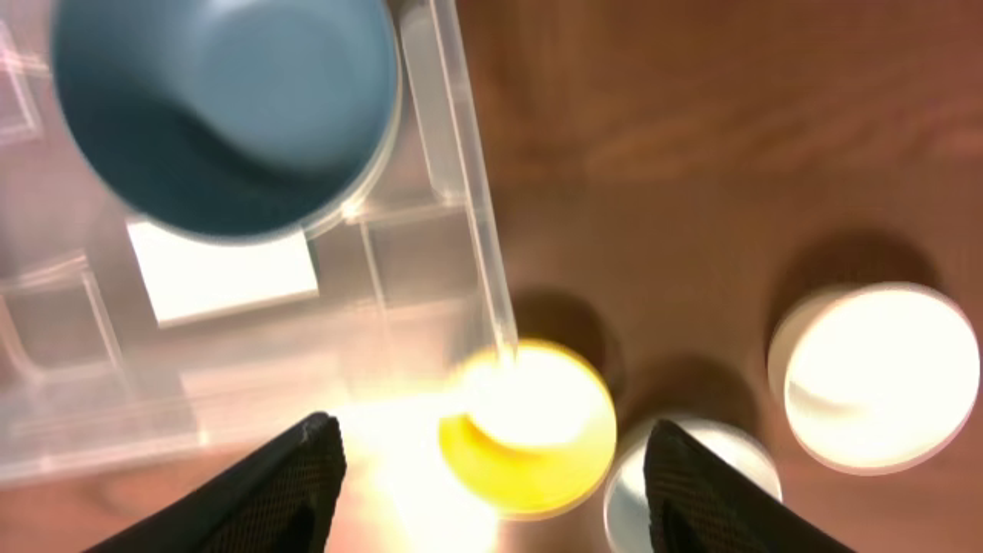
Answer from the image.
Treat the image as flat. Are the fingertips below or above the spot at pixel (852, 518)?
above
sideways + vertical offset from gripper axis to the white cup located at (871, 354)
0.274 m right, 0.127 m down
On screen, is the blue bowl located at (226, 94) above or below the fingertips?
above
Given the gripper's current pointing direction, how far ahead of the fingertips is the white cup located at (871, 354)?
0.228 m
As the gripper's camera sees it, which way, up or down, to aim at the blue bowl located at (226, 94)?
up
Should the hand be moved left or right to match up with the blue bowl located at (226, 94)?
left
